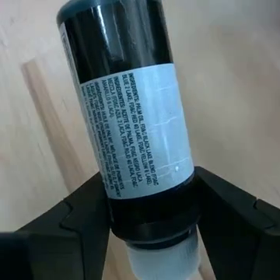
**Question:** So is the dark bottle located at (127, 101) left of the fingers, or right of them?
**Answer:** left

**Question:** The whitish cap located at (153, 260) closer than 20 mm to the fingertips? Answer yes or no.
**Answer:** no

